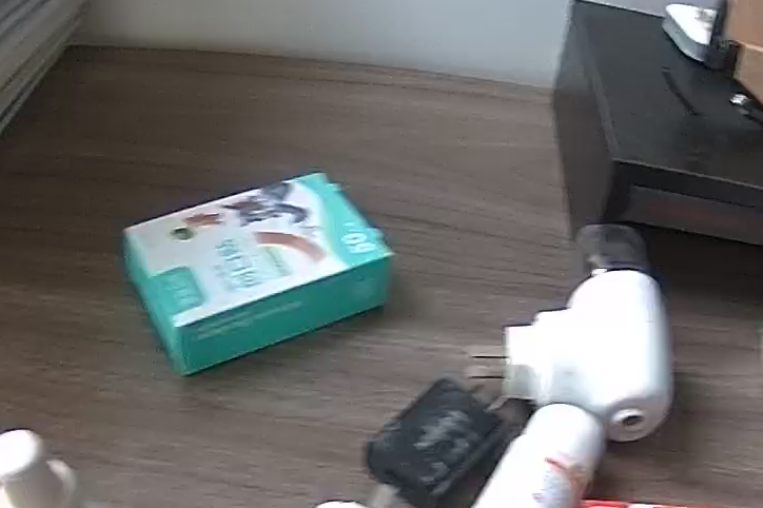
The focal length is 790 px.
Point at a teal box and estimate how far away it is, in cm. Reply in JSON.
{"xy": [259, 269], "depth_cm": 32.6}
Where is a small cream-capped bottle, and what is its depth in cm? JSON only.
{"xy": [30, 497], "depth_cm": 20.5}
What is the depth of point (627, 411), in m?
0.296
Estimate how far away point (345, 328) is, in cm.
35.2
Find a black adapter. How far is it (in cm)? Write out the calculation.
Pixel: (431, 445)
Opposite edges: (392, 490), (484, 402)
Size in pixels = √((484 − 392)² + (490 − 402)²) = 127 px
True size ≈ 4.9 cm
Depth = focal length × true size ÷ size in pixels = 790 × 4.9 ÷ 127 = 30.5 cm
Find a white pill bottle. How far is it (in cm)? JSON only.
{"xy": [536, 484], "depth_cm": 26.8}
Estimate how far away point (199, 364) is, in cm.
32.1
